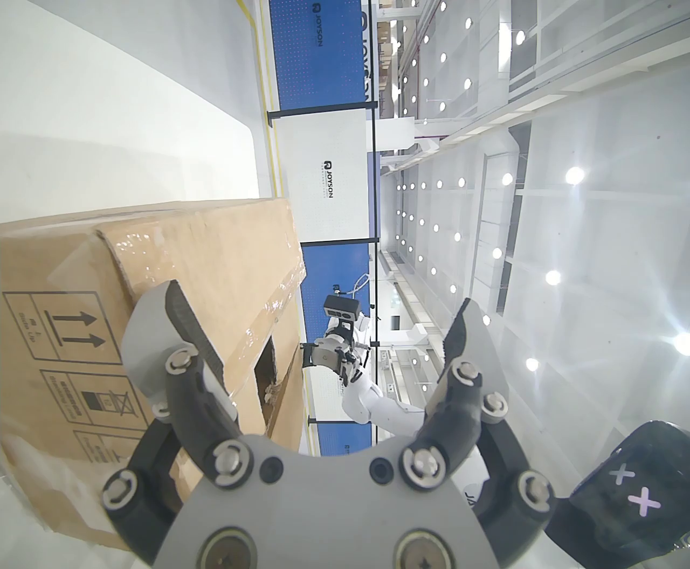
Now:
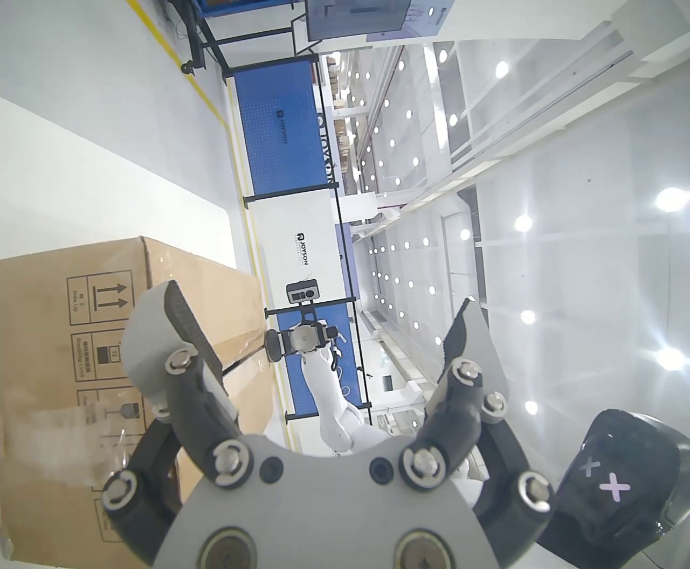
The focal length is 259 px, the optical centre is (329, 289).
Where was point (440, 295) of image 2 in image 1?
[465, 243]
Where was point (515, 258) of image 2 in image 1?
[557, 214]
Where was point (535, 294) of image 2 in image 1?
[568, 256]
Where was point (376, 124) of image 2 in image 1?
[427, 31]
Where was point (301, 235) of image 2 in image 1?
[328, 163]
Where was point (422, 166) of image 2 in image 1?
[474, 90]
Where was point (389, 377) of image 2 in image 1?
[397, 317]
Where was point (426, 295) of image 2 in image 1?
[450, 241]
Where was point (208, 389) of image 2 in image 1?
on the gripper
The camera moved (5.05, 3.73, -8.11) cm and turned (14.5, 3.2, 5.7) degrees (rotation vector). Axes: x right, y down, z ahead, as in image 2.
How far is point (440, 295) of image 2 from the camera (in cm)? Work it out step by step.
Match in image 1: (465, 243)
Lens distortion: small
Without the rotation = (465, 243) rotated by (-14.5, -3.2, -5.7) degrees = (443, 297)
Parallax in x = 443 − 440 = 3 px, too small to triangulate
Depth by eye ≈ 567.9 cm
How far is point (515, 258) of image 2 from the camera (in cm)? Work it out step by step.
Match in image 1: (557, 214)
Lens distortion: too large to triangulate
Depth by eye ≈ 405.5 cm
